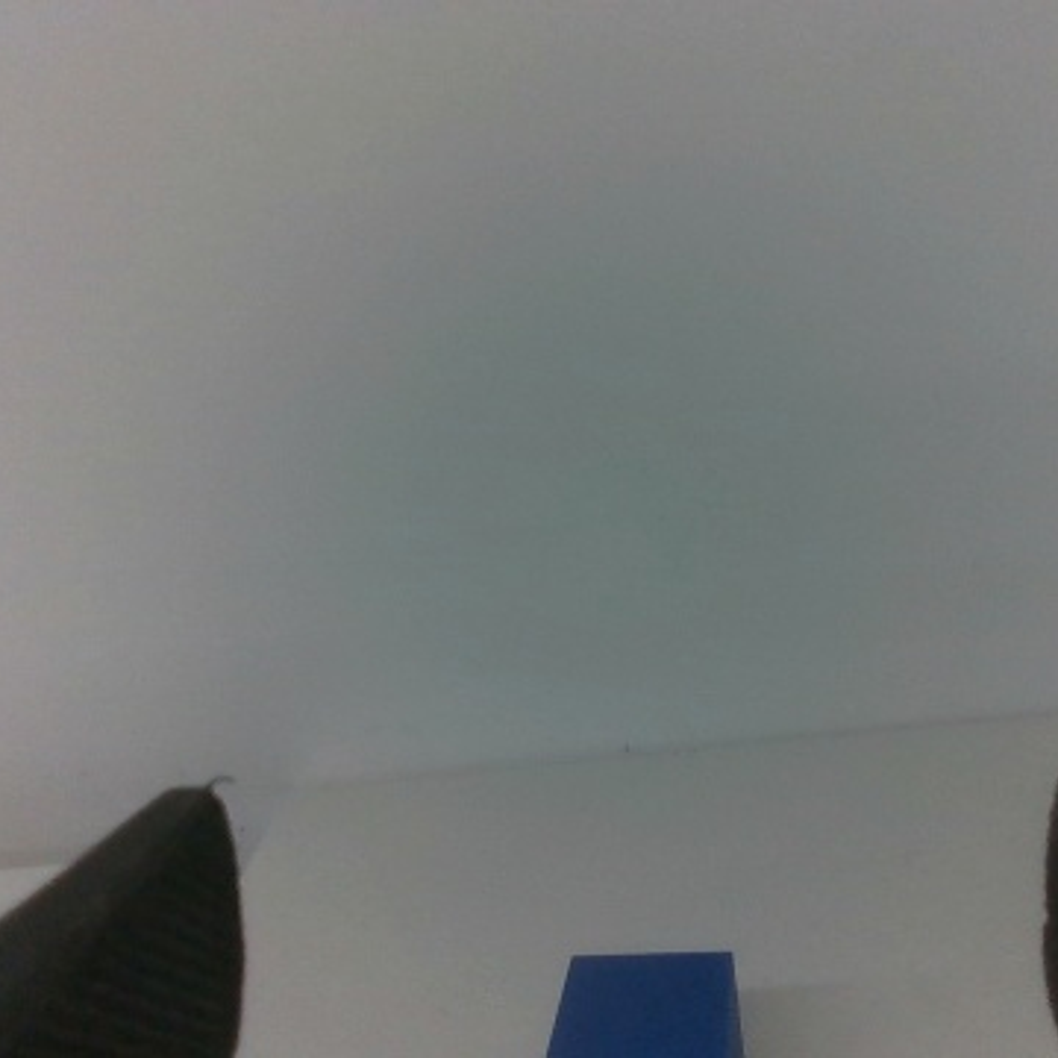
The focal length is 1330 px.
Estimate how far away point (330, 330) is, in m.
0.60
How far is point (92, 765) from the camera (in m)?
0.67
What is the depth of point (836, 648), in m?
0.64
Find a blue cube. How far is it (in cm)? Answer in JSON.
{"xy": [648, 1009], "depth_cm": 38.3}
